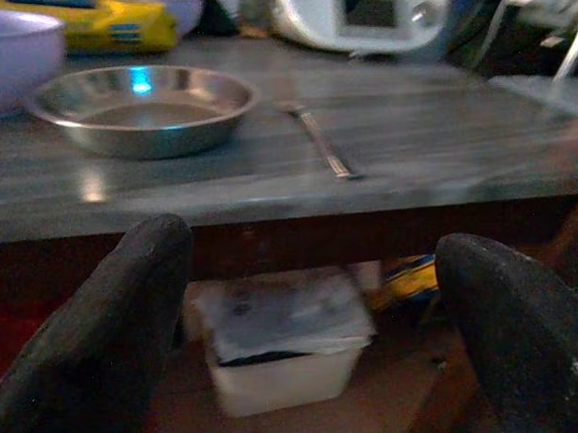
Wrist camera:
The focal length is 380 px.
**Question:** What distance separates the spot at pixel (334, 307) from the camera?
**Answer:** About 75.2 centimeters

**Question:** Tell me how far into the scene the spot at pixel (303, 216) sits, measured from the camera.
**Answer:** About 23.2 centimeters

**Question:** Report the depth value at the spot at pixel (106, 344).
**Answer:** About 5.8 centimeters

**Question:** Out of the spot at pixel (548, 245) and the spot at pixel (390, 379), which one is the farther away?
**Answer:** The spot at pixel (390, 379)

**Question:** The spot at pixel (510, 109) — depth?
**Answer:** About 41.2 centimeters

